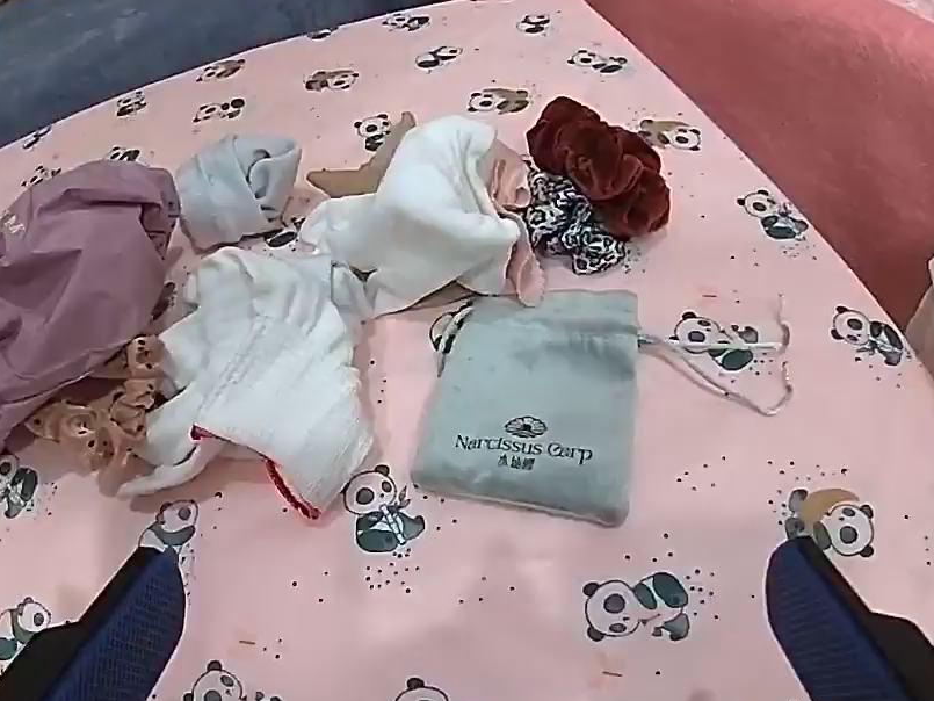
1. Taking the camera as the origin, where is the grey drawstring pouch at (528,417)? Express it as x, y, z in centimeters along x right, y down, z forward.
[1.8, 2.6, 25.5]
